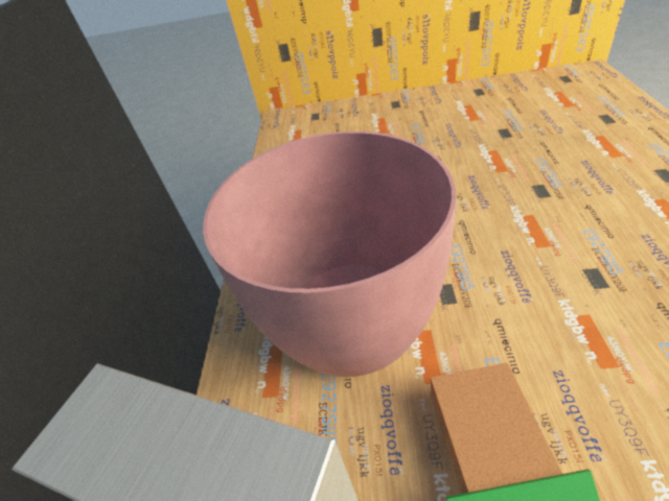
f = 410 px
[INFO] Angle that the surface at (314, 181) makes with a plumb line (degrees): 4 degrees
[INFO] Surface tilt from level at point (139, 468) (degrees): 0 degrees
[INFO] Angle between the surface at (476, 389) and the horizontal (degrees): 0 degrees
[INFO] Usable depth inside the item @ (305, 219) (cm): 18.3 centimetres
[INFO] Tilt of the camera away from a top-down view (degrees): 46 degrees
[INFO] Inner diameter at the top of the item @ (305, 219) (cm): 22.6 centimetres
